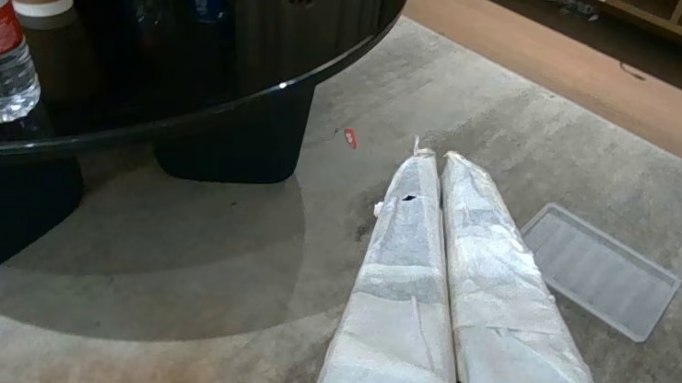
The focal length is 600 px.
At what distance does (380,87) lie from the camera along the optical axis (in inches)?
54.69

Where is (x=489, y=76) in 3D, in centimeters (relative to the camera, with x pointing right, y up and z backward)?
(37.2, 28.4, -146.9)

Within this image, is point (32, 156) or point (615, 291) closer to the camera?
point (32, 156)

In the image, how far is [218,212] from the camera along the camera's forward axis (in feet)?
3.45

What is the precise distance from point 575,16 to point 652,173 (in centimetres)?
73.9

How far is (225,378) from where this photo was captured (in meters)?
0.82

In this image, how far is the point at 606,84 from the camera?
1.51 metres

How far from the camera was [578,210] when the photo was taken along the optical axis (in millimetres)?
1128

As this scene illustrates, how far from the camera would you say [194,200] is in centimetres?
106.9

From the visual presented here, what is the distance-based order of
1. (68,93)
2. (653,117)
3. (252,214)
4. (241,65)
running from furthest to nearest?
(653,117), (252,214), (241,65), (68,93)

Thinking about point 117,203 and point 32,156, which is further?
point 117,203

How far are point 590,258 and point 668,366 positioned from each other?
22.4 cm

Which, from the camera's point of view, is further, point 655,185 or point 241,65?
point 655,185

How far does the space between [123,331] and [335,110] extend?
2.132 feet

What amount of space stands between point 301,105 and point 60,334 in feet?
1.62

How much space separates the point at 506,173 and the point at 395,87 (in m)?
0.36

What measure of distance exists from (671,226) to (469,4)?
945 mm

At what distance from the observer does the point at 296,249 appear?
3.283 ft

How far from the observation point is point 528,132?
130.8 cm

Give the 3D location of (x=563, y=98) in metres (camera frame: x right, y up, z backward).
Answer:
(0.545, 0.225, -1.428)

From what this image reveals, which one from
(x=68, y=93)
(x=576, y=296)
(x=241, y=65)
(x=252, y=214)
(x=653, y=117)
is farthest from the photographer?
(x=653, y=117)

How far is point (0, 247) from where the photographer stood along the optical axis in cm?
91.4

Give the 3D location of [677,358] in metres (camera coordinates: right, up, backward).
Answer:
(0.530, -0.264, -0.893)
